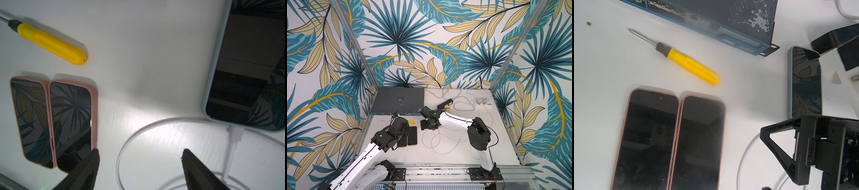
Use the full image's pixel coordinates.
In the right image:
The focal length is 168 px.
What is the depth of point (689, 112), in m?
0.26
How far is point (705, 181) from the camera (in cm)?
25.0
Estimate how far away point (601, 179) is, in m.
0.22
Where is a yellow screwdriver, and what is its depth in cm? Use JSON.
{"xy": [689, 66], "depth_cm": 26.8}
